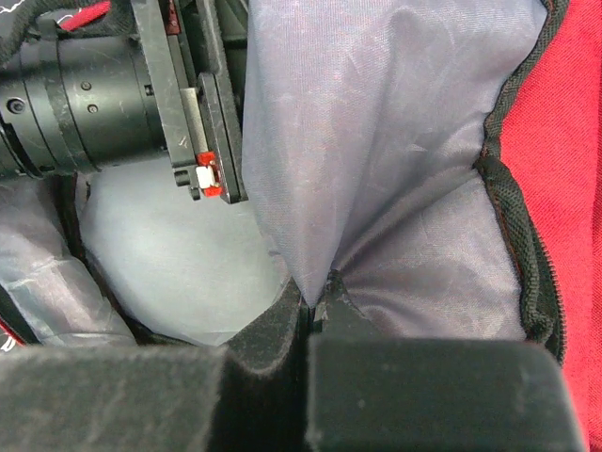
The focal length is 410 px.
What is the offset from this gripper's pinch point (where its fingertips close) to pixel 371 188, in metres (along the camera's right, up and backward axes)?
(0.021, 0.033, -0.005)

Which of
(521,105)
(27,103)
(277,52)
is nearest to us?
(277,52)

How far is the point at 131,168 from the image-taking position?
32.2 centimetres

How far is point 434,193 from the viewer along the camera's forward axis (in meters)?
0.172

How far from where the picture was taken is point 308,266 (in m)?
0.122

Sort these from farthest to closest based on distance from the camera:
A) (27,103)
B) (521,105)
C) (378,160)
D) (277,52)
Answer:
(521,105)
(27,103)
(378,160)
(277,52)

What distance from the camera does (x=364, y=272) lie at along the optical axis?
0.513ft

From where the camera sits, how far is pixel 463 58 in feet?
0.533

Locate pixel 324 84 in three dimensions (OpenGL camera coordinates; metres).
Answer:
(0.007, 0.043, -0.123)

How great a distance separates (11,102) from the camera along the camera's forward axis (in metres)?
0.173

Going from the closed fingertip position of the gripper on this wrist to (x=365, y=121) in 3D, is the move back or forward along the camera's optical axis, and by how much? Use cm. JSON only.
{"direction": "back", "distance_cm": 1.9}

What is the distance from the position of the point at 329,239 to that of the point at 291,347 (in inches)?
2.16

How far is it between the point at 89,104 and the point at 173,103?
1.45 inches

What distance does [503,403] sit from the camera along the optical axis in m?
0.029

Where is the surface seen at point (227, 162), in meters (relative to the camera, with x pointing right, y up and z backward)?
(-0.029, 0.025, -0.164)

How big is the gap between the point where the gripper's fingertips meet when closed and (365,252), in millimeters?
24

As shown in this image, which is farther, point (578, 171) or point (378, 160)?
point (578, 171)

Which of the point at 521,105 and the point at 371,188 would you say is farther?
the point at 521,105

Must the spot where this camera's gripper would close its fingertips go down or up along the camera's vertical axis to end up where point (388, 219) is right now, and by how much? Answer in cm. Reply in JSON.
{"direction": "up", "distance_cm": 2.2}

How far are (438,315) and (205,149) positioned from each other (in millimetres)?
119

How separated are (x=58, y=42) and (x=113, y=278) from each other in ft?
0.572

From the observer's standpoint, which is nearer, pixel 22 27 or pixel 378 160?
pixel 378 160

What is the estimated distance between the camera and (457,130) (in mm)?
176

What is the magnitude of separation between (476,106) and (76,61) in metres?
0.173

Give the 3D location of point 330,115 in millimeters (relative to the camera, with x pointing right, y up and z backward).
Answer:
(9, 33, -123)

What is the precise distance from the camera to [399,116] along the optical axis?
152mm

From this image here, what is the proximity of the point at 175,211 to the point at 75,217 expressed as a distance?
0.251ft
